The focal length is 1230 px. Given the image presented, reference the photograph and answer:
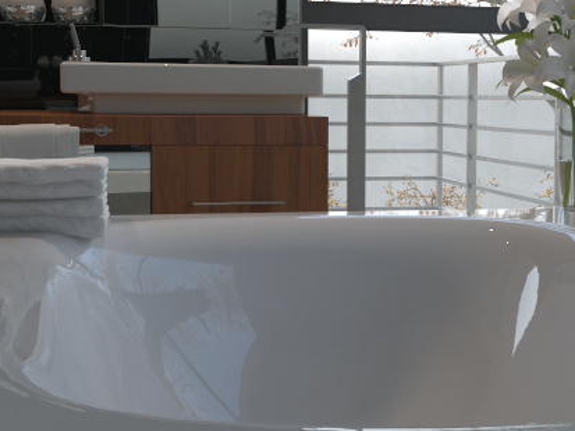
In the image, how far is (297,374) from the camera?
2555 mm

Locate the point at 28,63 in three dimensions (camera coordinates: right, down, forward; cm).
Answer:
(-79, -47, 394)

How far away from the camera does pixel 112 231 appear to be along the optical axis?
8.23ft

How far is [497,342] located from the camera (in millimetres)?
2451

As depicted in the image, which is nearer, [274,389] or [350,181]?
[274,389]

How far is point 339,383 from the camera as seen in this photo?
2.55 metres

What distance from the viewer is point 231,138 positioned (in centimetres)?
360

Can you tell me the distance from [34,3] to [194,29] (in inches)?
19.4

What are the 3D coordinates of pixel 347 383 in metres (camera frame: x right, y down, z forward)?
(0.12, 0.35, 2.55)

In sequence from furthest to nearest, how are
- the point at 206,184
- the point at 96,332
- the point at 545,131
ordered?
the point at 545,131
the point at 206,184
the point at 96,332

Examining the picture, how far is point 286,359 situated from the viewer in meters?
2.56

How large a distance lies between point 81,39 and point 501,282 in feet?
6.36

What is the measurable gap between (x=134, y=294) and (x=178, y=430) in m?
1.49

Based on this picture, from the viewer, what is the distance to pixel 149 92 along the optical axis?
3610 mm

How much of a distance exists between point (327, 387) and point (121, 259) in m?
0.49

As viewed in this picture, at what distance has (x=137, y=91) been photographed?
11.8ft

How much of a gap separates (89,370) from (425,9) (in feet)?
8.04

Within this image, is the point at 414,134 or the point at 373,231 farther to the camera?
the point at 414,134

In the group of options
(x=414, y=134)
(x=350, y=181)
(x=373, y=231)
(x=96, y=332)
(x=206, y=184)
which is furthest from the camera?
(x=414, y=134)

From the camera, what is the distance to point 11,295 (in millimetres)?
1664

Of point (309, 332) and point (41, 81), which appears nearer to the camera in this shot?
point (309, 332)

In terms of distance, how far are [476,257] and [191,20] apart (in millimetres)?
1738

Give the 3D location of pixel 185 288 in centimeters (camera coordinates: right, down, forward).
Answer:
(-20, 15, 253)
